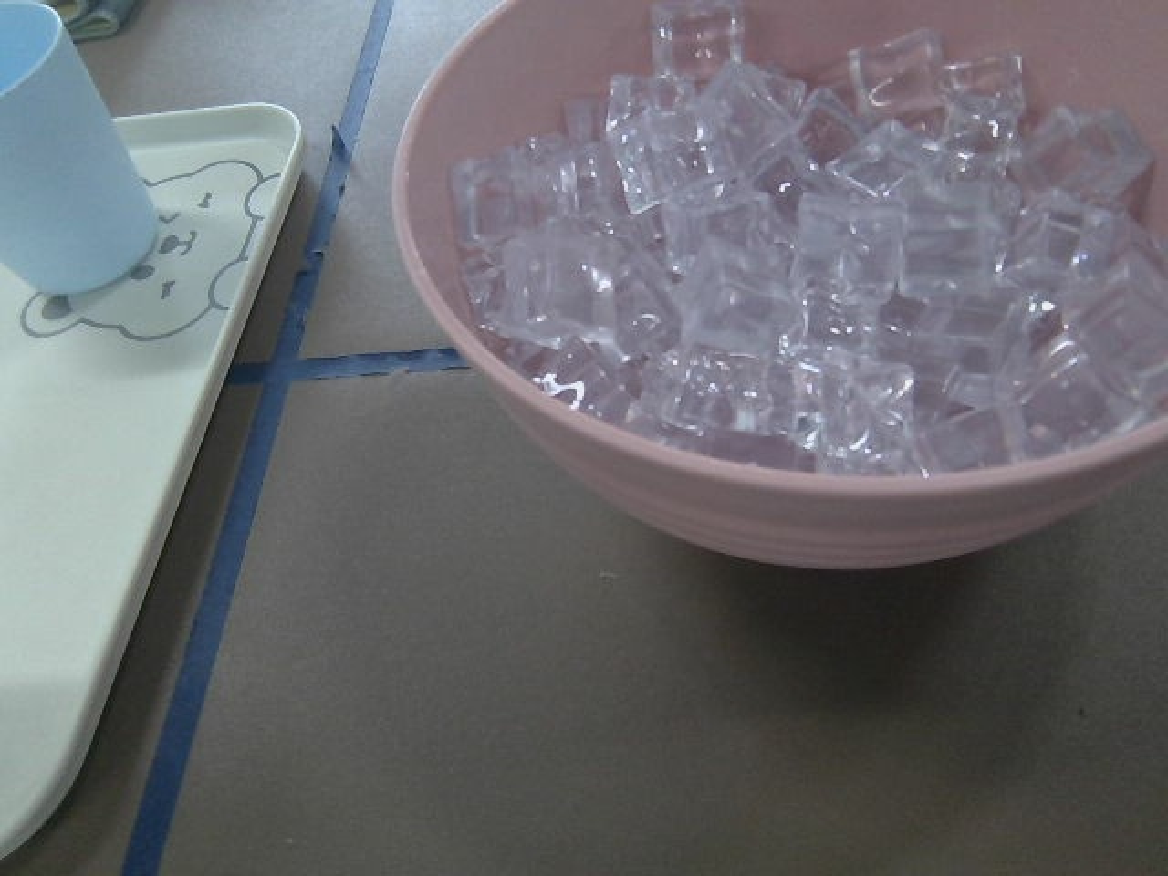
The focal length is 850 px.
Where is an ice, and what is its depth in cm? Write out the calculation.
Pixel: (699, 35)
Endpoints: (652, 40), (743, 40)
Apparent size = 743 - 652 = 91 px
Actual size ~ 2.8 cm
Depth = focal length * actual size / apparent size = 850 * 2.8 / 91 = 26.2 cm
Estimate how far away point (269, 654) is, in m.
0.24
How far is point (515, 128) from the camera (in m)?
0.24
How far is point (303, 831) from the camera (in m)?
0.21
